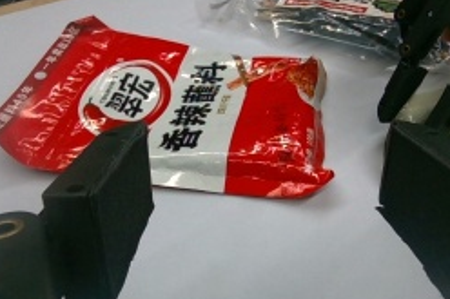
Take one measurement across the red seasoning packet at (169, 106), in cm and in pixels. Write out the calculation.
Actual size ~ 21.3 cm
Endpoints: (19, 86), (322, 127)
Size in the image = sqrt((322 - 19)**2 + (127 - 86)**2) = 306 px
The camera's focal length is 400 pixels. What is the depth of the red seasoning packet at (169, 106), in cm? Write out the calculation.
Distance from the camera = focal length * actual size / size in the image = 400 * 21.3 / 306 = 27.8 cm
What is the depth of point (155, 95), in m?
0.297
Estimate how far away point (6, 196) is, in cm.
23.6
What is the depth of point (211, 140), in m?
0.249
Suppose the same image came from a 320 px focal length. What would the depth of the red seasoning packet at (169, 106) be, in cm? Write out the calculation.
Distance from the camera = focal length * actual size / size in the image = 320 * 21.3 / 306 = 22.3 cm
